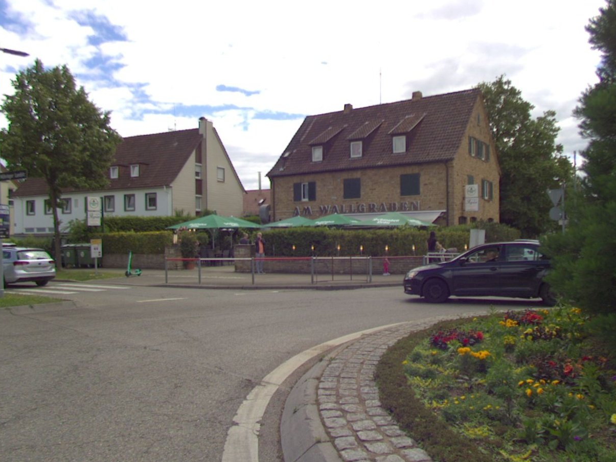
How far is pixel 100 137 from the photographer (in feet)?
85.2

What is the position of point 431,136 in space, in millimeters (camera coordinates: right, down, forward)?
(8484, -6285, 34917)

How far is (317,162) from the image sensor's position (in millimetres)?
38866

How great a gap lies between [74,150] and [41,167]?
1739 mm

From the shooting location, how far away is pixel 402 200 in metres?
34.3

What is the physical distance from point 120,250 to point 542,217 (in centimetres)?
3742

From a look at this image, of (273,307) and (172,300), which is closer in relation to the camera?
(273,307)

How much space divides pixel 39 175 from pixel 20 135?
321 centimetres

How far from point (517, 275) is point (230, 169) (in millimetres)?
40187

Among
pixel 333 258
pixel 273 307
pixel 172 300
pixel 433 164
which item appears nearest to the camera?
pixel 273 307

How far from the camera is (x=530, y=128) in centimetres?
4910

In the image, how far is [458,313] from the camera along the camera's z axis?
9.90 m

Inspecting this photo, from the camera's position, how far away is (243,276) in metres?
22.4

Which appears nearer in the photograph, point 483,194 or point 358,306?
point 358,306

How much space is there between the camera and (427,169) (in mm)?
33199

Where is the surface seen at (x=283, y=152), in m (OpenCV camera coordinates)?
(-1.98, -6.37, 42.51)

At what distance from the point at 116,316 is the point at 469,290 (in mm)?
7794

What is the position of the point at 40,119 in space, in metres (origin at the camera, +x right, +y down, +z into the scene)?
(-12.44, -5.03, 23.88)

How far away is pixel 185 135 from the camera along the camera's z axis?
47.5 metres

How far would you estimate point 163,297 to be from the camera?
15036 millimetres

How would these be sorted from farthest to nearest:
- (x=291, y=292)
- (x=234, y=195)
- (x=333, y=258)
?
(x=234, y=195) → (x=333, y=258) → (x=291, y=292)

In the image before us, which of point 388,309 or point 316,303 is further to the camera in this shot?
point 316,303

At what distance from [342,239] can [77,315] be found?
12663mm
